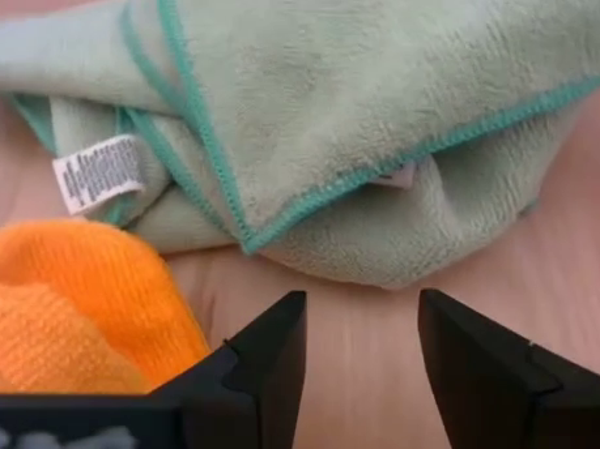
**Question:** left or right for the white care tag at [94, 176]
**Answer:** left

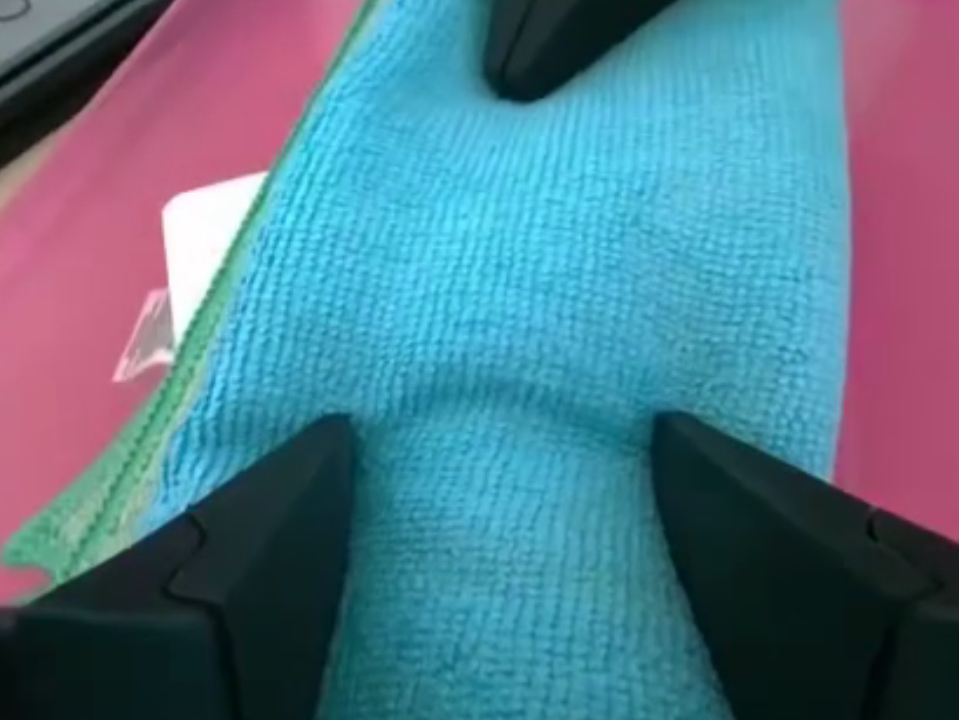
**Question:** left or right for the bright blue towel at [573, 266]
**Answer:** right

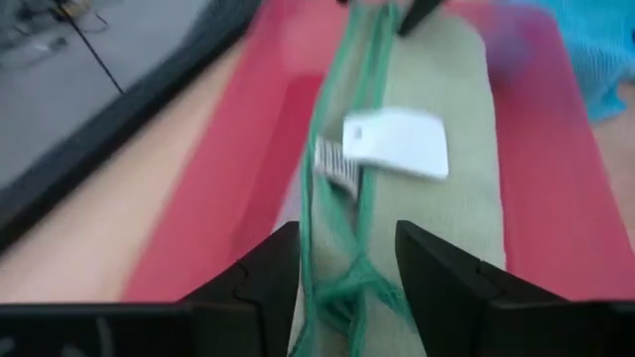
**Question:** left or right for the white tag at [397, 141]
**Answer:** right

